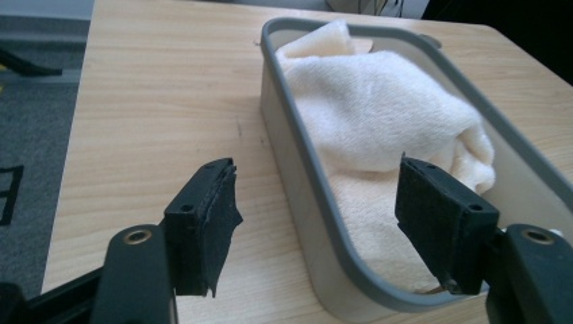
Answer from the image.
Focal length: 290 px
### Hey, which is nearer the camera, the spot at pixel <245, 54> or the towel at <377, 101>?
the towel at <377, 101>

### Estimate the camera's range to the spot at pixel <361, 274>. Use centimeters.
13.8 cm

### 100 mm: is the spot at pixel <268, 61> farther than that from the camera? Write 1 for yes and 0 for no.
1

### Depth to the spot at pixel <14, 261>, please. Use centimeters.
70.1 cm

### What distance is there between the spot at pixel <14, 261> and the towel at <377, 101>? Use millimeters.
919 mm

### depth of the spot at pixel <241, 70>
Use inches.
14.5 in

